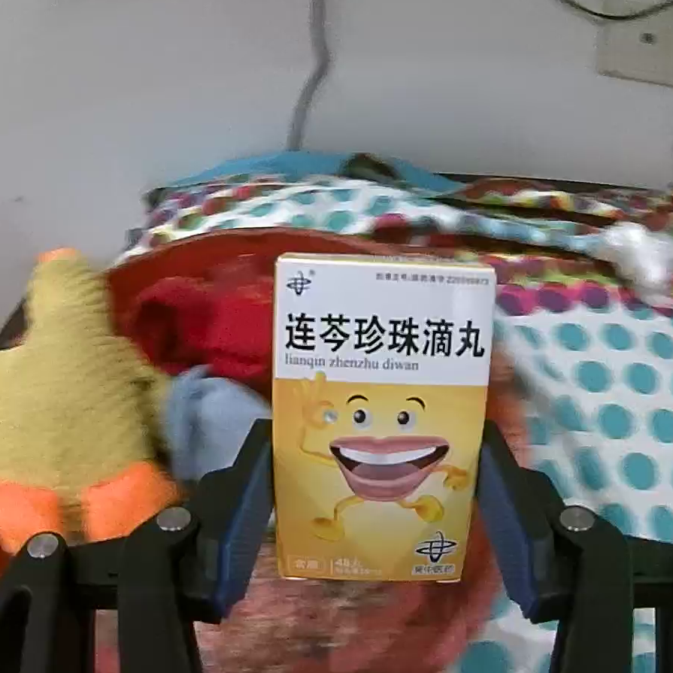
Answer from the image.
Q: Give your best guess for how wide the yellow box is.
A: 2 inches
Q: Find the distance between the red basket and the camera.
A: 6 inches
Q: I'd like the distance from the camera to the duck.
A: 7 inches
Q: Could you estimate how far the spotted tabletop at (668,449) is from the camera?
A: 9 inches
